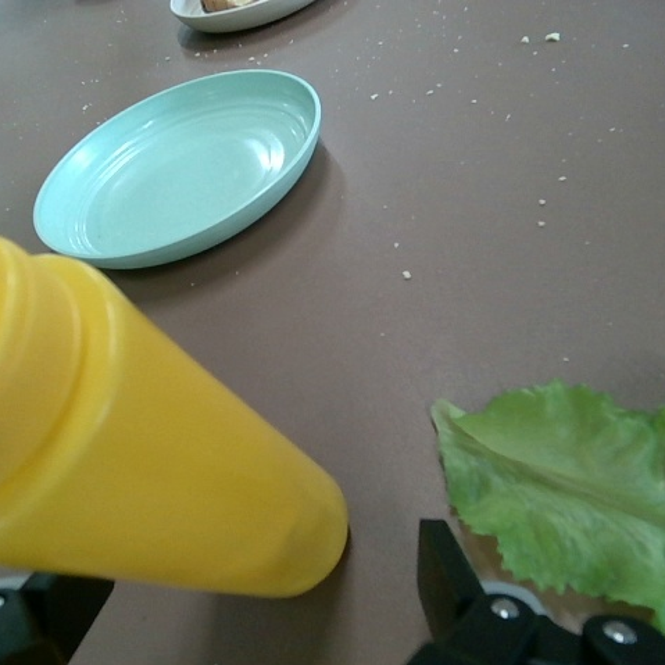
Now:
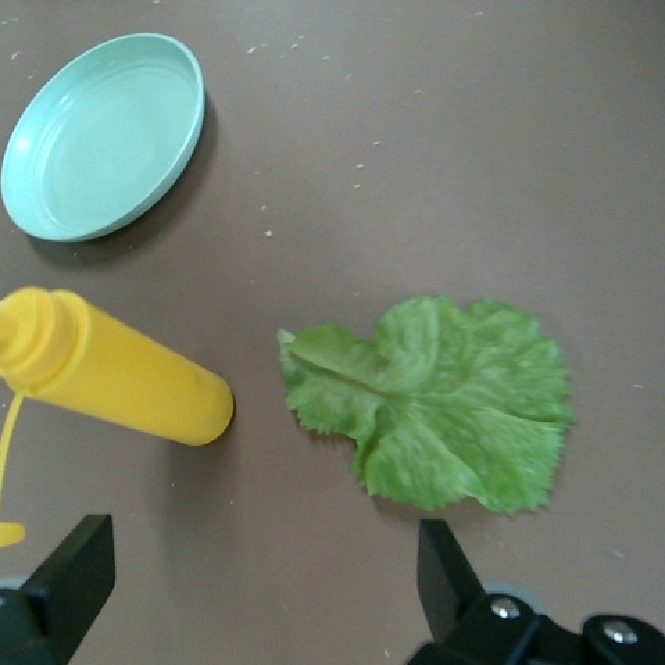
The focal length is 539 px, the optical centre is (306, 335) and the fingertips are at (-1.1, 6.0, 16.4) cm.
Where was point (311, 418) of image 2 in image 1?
[522, 558]
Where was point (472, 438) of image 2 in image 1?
out of view
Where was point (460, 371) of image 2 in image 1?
out of view
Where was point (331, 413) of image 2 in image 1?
[565, 550]
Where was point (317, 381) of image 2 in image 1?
[514, 490]
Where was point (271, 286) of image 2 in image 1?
[413, 341]
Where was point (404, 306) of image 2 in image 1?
out of view
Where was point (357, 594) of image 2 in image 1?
out of view
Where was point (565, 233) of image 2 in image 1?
out of view
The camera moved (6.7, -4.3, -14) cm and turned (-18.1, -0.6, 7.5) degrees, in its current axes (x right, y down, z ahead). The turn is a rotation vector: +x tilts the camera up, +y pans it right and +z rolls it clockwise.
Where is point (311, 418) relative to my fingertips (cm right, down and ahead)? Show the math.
Match in image 1: (522, 558)
Lens distortion: small
Corrected for the turn = (522, 558) rotated by (18.1, 0.6, -7.5) degrees = (529, 349)
Disparity in x = 529 - 311 = 218 px
Pixels from centre = 529 - 306 = 223 px
Depth = (focal length · move right - pixels from centre · move ahead) / disparity = (539 · 6.7 - 223 · (-14)) / 218 = (3611.3 - (-3122)) / 218 = 6733.3 / 218 = 30.9 cm
Right of the camera = (x - centre x) · depth / focal length = (311 - 306) · 30.9 / 539 = 0.3 cm
Down from the camera = (y - centre y) · depth / focal length = (418 - 335) · 30.9 / 539 = 4.8 cm
Offset = (right, down, depth) - fingertips = (0.3, 4.8, 30.9) - (-1.1, 6.0, 16.4) = (1.4, -1.2, 14.5) cm
Is that point where the fingertips would close? no
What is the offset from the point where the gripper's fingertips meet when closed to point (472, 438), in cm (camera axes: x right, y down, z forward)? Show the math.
Match in image 1: out of view, so can't triangulate
Depth ≈ 27.3 cm
Right of the camera = (x - centre x) · depth / focal length = (472 - 306) · 27.3 / 539 = 8.4 cm
Down from the camera = (y - centre y) · depth / focal length = (438 - 335) · 27.3 / 539 = 5.2 cm
Offset = (right, down, depth) - fingertips = (8.4, 5.2, 27.3) - (-1.1, 6.0, 16.4) = (9.5, -0.8, 10.9) cm
Is that point where the fingertips would close? no
